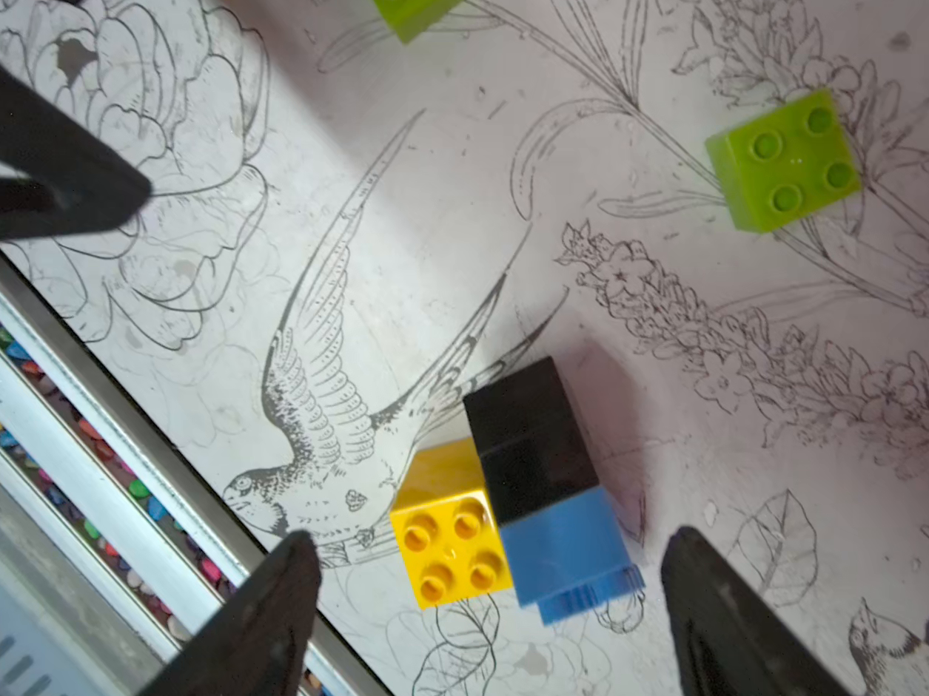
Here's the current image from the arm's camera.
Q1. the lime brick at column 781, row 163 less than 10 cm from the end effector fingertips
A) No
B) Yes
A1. A) No

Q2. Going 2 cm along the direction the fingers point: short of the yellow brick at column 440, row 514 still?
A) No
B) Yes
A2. B) Yes

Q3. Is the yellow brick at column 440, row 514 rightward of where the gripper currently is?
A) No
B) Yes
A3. A) No

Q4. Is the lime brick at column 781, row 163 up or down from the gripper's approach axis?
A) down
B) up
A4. B) up

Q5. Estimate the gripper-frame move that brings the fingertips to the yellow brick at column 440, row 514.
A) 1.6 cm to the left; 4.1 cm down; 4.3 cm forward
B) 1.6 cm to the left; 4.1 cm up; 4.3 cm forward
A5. A) 1.6 cm to the left; 4.1 cm down; 4.3 cm forward

